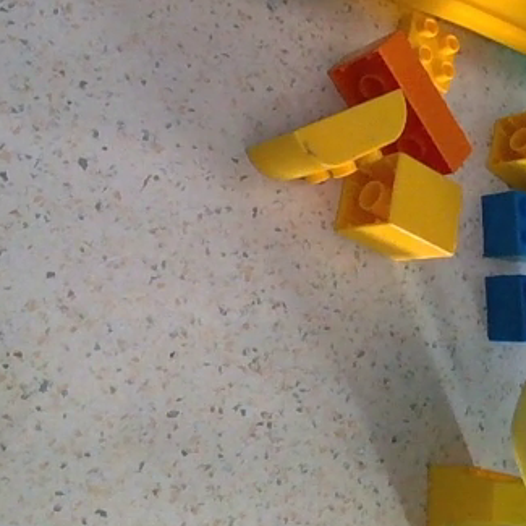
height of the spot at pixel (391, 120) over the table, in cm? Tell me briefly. Its height is 3.2 cm.
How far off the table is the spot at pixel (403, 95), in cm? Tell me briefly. Its height is 3.2 cm.
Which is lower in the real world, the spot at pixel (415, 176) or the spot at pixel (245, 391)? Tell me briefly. It's the spot at pixel (245, 391).
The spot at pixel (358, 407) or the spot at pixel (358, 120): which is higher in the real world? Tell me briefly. It's the spot at pixel (358, 120).
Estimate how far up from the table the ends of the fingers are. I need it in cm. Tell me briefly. The tips are 12.0 cm up.
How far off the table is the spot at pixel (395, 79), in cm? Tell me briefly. It's 3.0 cm up.
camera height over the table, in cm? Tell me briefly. It's 20.6 cm up.
